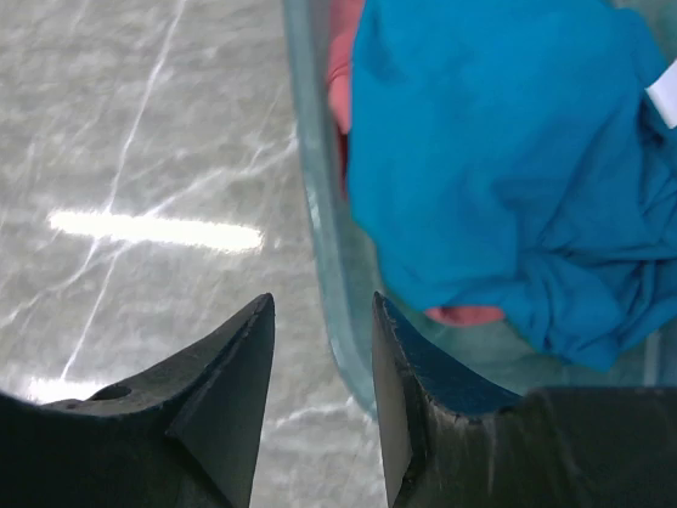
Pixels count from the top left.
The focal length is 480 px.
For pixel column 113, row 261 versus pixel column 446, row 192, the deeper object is pixel column 113, row 261.
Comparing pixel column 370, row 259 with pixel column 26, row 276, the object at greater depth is pixel column 26, row 276.
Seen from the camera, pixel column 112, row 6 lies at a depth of 36.2 centimetres.
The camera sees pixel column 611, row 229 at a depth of 25.9 centimetres.
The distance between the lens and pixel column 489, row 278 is 25.9 centimetres.
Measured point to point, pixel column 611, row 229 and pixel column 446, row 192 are 10.5 centimetres apart.
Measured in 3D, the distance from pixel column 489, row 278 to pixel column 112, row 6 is 34.3 centimetres.
